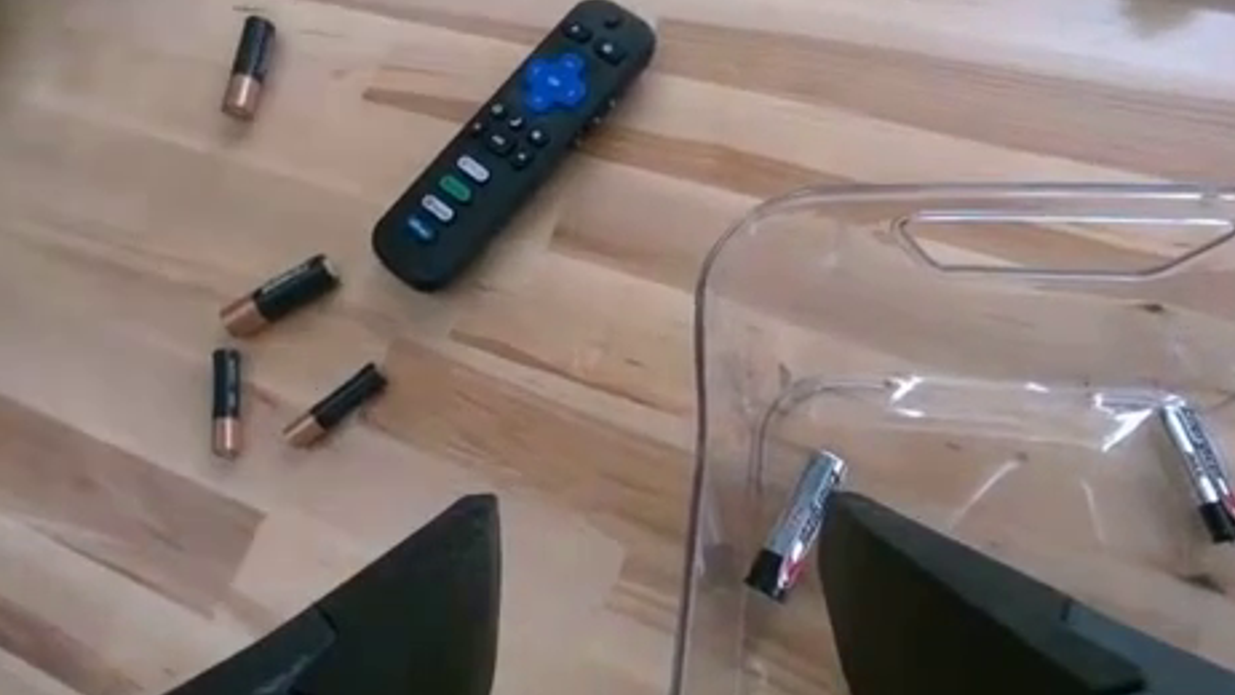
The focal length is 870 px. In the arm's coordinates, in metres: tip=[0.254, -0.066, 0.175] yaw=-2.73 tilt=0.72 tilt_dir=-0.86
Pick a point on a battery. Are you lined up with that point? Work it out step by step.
Battery: at (779, 565)
Spot straight below the gripper: (767, 619)
Gap right in the picture ≈ 0.005 m
Gap up in the picture ≈ 0.016 m
Picture right, in the arm's axes = (cos(yaw), sin(yaw)) = (cos(-2.73), sin(-2.73)) = (-0.916, -0.400)
Picture up, in the arm's axes = (-sin(yaw), cos(yaw)) = (0.400, -0.916)
Move = gap right · picture right + gap up · picture up = 0.005 · (-0.916, -0.400) + 0.016 · (0.400, -0.916) = (0.002, -0.017) m
Target = tip + move = (0.254, -0.066) + (0.002, -0.017) = (0.256, -0.083) m
Length of the move = √(0.002² + (-0.017)²) = 0.017 m
Lined up (within 0.02 m)? 0.017 < 0.02, so yes
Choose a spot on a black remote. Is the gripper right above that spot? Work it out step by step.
Black remote: at (560, 94)
Spot straight below the gripper: (767, 619)
Gap right in the picture ≈ -0.068 m
Gap up in the picture ≈ 0.198 m
Picture right, in the arm's axes = (cos(yaw), sin(yaw)) = (cos(-2.73), sin(-2.73)) = (-0.916, -0.400)
Picture up, in the arm's axes = (-sin(yaw), cos(yaw)) = (0.400, -0.916)
Move = gap right · picture right + gap up · picture up = -0.068 · (-0.916, -0.400) + 0.198 · (0.400, -0.916) = (0.141, -0.154) m
Target = tip + move = (0.254, -0.066) + (0.141, -0.154) = (0.395, -0.220) m
Length of the move = √(0.141² + (-0.154)²) = 0.209 m
Lined up (within 0.02 m)? 0.209 ≥ 0.02, so no
